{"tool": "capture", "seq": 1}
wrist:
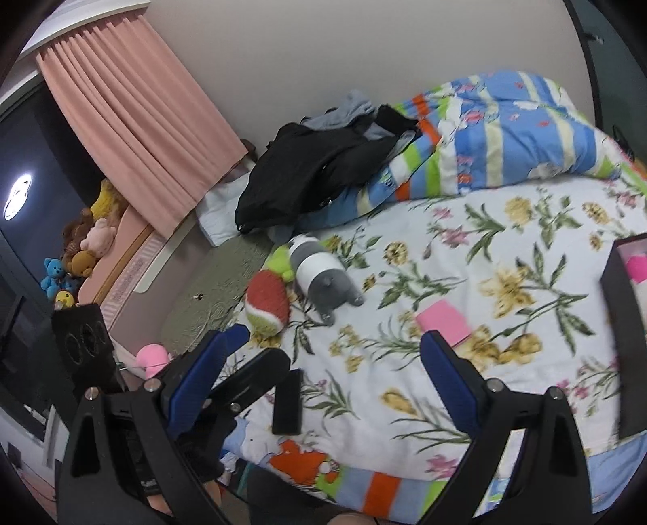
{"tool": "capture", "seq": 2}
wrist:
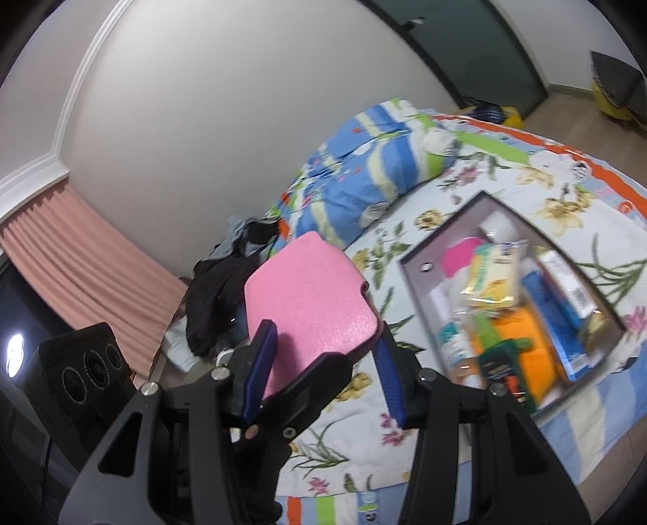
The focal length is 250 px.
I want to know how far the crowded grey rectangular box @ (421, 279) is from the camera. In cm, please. 44.3
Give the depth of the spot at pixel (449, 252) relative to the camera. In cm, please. 39.1
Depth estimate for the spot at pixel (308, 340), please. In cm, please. 11.8
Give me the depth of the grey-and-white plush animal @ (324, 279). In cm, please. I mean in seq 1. 57.5
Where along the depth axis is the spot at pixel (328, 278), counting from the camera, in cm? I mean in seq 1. 57.5
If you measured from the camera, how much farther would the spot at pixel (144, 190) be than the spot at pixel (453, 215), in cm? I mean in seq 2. 90.7
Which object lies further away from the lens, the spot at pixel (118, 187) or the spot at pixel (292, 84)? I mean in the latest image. spot at pixel (118, 187)
